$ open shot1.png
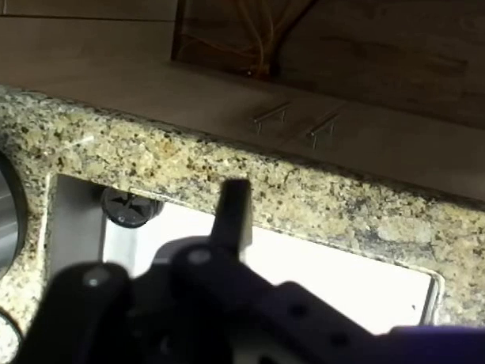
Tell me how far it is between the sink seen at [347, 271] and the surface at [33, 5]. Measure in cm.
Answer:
Approximately 61.7 centimeters.
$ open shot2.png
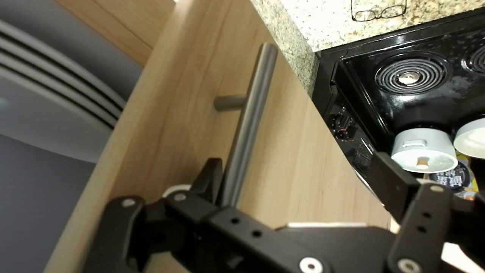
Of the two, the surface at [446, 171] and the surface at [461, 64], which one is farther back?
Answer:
The surface at [446, 171].
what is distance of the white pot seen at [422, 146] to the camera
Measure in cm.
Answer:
Approximately 115.7 centimeters.
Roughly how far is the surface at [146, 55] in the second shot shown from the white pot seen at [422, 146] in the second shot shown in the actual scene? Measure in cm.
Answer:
Approximately 125.9 centimeters.
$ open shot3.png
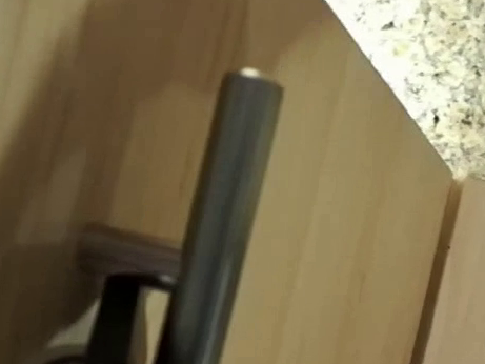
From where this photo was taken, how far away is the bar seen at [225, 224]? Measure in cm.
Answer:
Approximately 13.6 centimeters.
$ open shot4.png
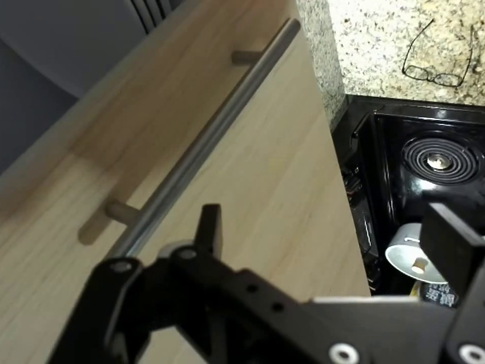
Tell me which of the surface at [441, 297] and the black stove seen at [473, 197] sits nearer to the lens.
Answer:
The black stove seen at [473, 197].
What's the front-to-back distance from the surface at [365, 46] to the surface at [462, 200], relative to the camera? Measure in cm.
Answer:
Approximately 23.2 centimeters.
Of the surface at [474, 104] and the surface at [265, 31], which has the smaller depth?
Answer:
The surface at [265, 31].
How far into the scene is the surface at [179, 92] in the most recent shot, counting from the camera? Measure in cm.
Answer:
Approximately 21.2 centimeters.
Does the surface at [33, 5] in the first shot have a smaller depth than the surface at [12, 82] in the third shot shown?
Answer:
Nope.
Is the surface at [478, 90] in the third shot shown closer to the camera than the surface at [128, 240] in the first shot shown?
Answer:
Yep.
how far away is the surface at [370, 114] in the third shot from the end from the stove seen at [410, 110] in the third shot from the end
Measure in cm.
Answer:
Approximately 14.8 centimeters.
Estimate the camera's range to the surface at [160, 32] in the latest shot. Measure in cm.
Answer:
Approximately 20.1 centimeters.
